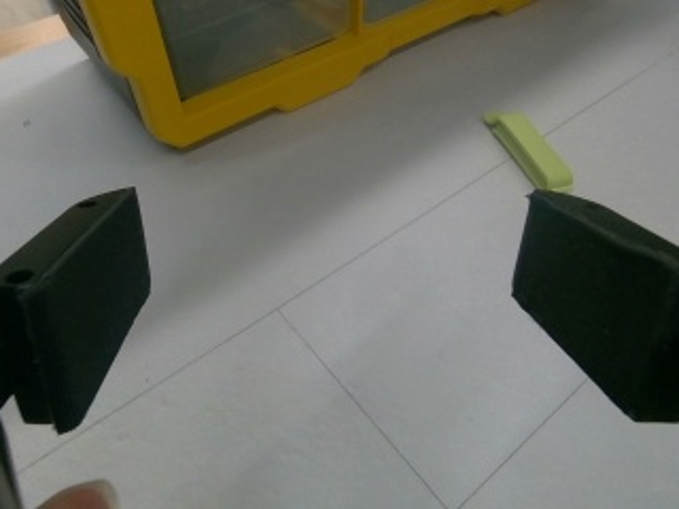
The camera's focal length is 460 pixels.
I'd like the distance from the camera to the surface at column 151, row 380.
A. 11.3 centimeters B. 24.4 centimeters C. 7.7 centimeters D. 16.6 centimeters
D
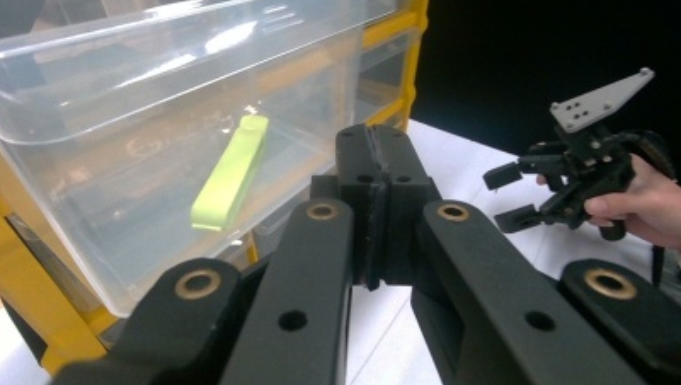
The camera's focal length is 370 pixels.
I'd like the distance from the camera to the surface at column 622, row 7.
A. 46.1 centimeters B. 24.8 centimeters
A
